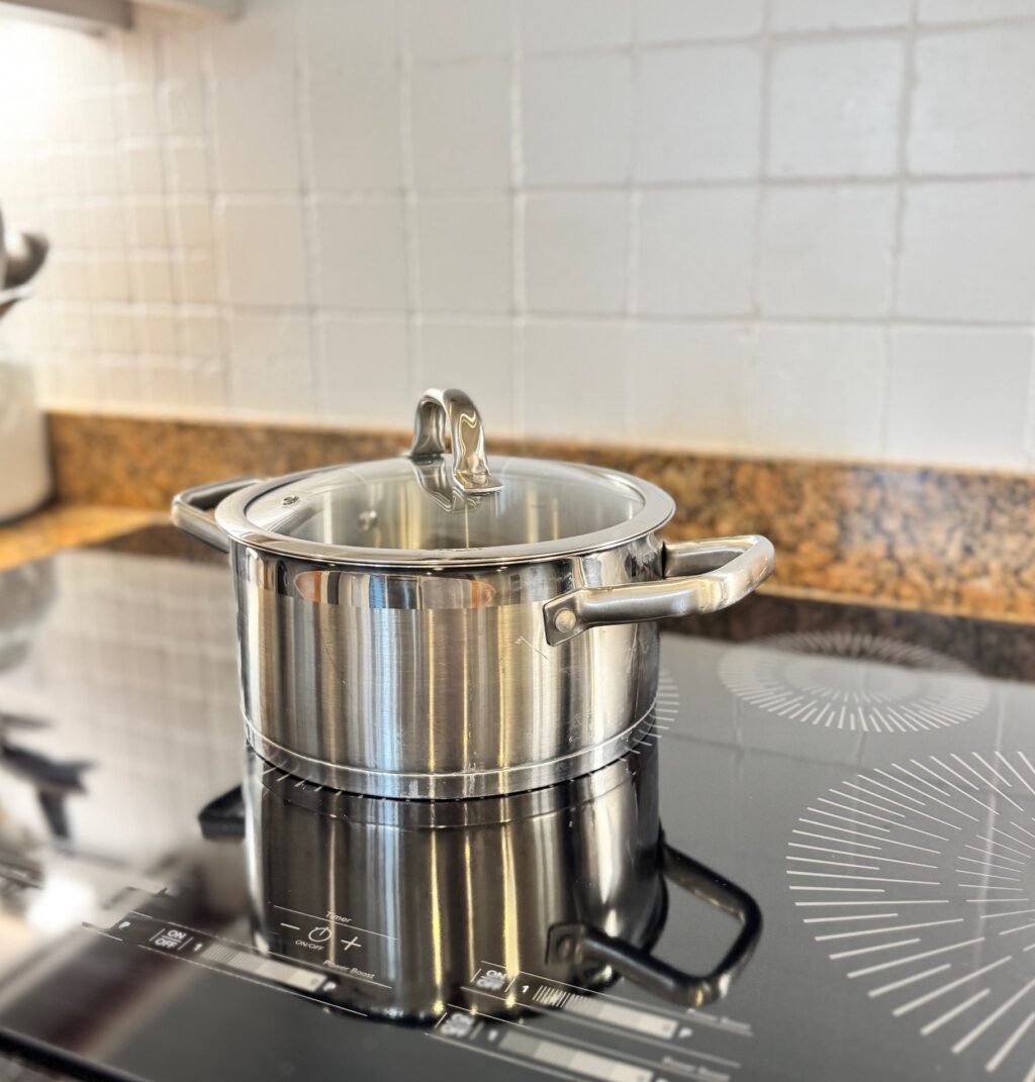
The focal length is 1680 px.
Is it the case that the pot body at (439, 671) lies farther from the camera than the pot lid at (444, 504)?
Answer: nope
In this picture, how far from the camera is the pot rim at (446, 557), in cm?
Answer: 74.1 centimetres
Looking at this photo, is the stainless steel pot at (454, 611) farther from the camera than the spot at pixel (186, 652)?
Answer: nope
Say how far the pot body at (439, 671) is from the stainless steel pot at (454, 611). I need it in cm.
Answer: 2.8 centimetres
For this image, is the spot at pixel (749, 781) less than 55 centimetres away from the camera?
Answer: nope
